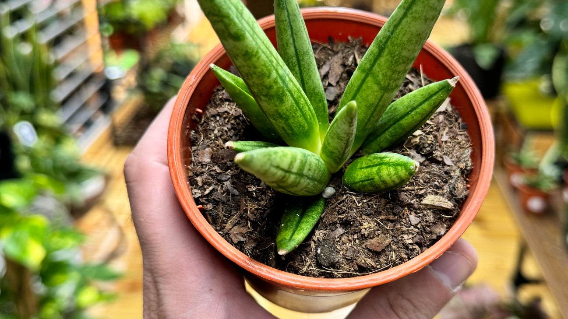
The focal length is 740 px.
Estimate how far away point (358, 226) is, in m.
0.231
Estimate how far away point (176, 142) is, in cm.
23.4
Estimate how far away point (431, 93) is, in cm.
21.7
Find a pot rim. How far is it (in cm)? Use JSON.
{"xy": [329, 282], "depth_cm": 21.7}
